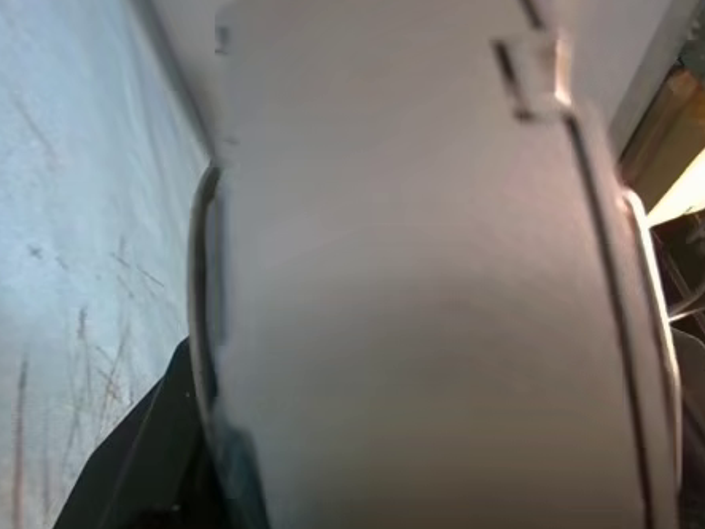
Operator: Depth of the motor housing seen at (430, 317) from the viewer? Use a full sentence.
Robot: The motor housing seen at (430, 317) appears at a camera distance of 58 mm.
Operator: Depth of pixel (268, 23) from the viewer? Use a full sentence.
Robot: Pixel (268, 23) appears at a camera distance of 72 mm.
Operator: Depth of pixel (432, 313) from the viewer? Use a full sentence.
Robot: Pixel (432, 313) appears at a camera distance of 58 mm.
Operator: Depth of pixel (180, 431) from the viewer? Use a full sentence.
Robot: Pixel (180, 431) appears at a camera distance of 71 mm.
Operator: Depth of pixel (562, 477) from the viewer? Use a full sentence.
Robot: Pixel (562, 477) appears at a camera distance of 58 mm.
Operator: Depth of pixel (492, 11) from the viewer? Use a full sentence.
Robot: Pixel (492, 11) appears at a camera distance of 67 mm.
